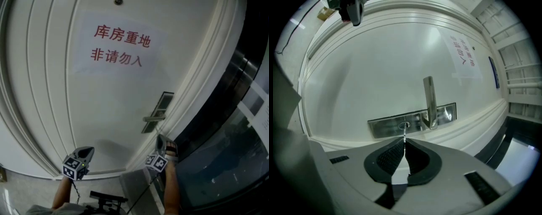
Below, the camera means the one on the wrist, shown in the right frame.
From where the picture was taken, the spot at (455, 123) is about 21 cm away.
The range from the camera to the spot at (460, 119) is 22 cm.
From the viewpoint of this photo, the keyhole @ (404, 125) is 20 cm away.
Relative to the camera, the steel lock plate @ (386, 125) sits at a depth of 20 cm.
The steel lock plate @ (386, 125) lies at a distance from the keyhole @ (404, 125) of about 6 cm.
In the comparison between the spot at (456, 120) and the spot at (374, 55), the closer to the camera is the spot at (374, 55).
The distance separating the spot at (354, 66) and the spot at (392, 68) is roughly 16 cm.
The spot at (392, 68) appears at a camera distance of 20 cm.
